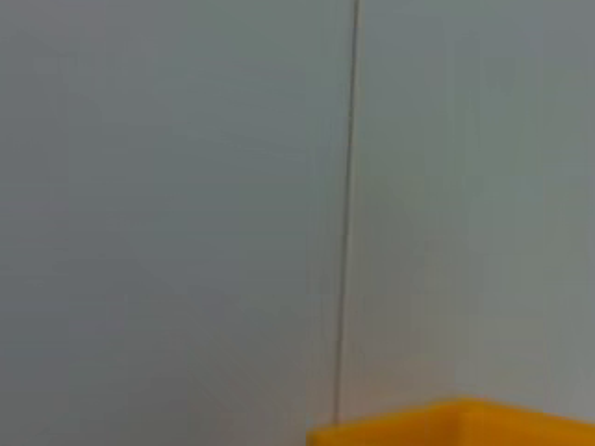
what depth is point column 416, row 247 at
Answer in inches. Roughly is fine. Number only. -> 25
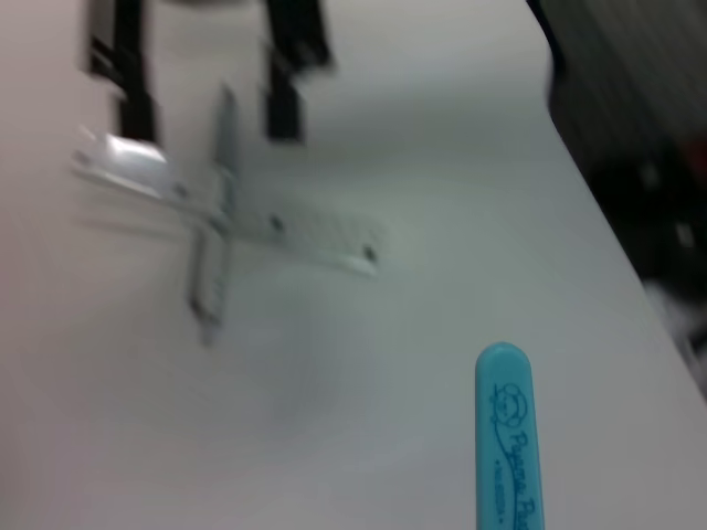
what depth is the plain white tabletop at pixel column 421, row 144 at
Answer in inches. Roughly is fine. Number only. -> 15
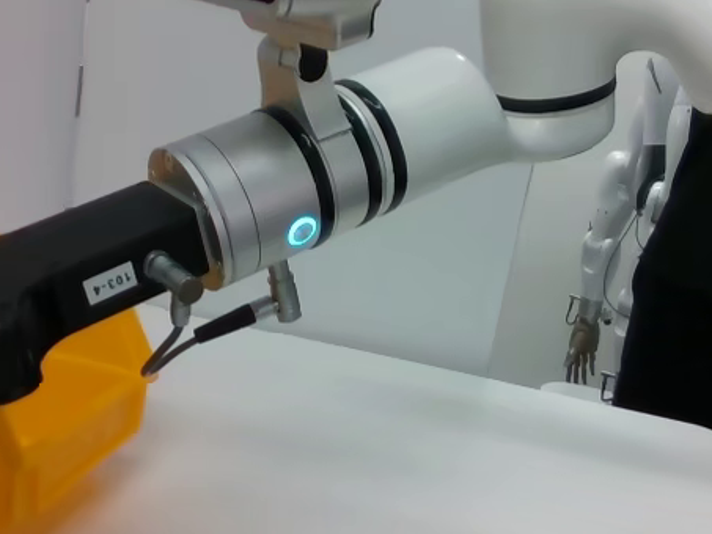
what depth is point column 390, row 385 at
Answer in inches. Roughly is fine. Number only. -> 30
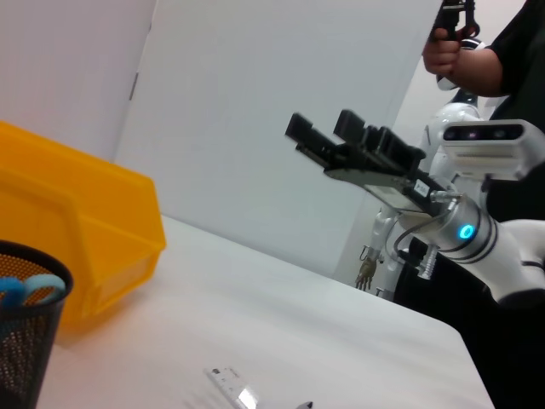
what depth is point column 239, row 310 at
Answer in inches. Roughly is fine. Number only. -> 23
